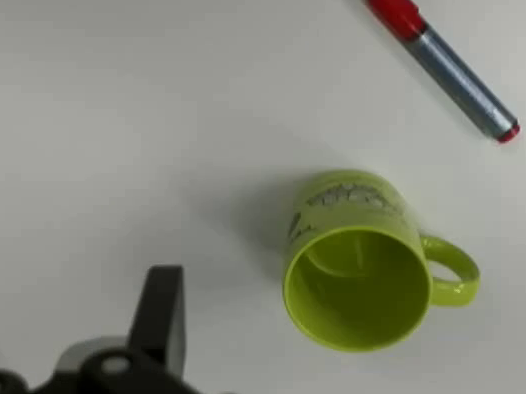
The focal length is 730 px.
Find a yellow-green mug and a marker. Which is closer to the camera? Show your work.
Yellow-green mug: at (362, 288), depth ≈ 49.2 cm
Marker: at (389, 1), depth ≈ 43.0 cm
Compare the depths: 43.0 < 49.2
Closer to the camera: marker
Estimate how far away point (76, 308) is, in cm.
55.3
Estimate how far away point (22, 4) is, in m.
0.467
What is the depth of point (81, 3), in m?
0.463
